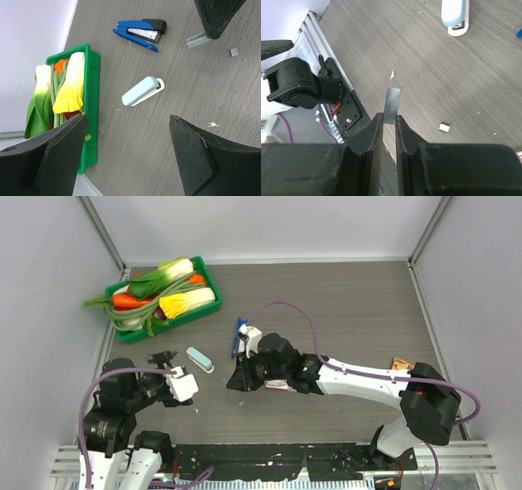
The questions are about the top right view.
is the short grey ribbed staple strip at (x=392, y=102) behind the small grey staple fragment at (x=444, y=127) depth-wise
no
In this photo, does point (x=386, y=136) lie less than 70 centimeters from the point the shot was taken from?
yes
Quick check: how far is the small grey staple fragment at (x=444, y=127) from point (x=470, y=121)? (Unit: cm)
3.9
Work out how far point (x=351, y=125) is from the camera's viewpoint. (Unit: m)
0.369
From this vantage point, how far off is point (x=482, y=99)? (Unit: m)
0.228
